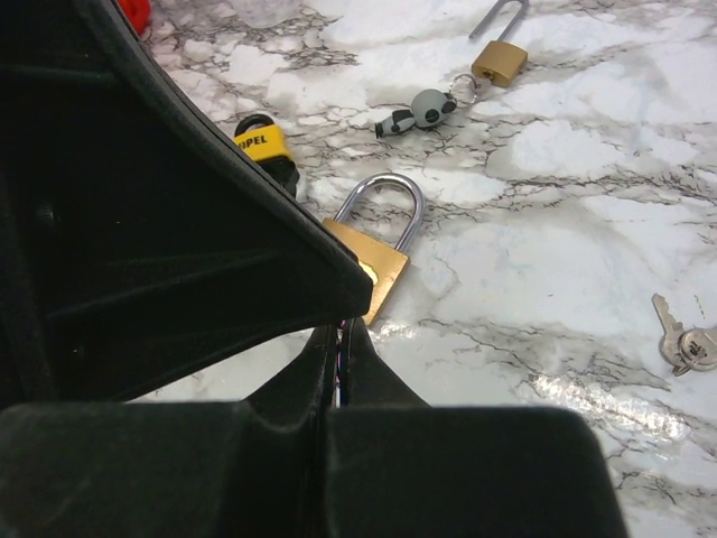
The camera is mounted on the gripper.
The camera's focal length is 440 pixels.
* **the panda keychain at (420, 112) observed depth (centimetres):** 30
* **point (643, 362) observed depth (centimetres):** 23
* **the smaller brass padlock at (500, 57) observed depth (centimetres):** 31
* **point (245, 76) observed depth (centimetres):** 38
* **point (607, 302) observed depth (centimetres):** 25
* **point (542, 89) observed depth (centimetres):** 30
